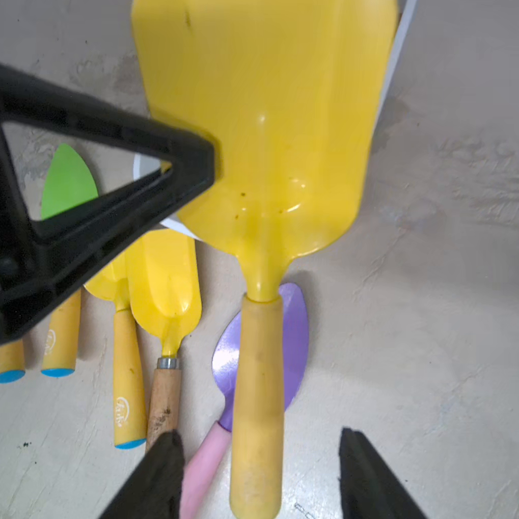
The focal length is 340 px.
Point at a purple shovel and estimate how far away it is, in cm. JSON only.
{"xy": [201, 468], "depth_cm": 25.6}
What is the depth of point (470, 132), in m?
0.26
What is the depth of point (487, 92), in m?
0.26
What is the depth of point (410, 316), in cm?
25.2
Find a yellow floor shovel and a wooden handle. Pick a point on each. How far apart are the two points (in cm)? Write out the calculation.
Yellow floor shovel: at (262, 46), depth ≈ 11.0 cm
Wooden handle: at (259, 396), depth ≈ 13.3 cm
Gap in the image plane ≈ 11.3 cm
Depth gap = 13.3 - 11.0 = 2.3 cm
Distance = √(gap in the image plane² + depth gap²) = √(11.3² + 2.3²) = 11.5 cm
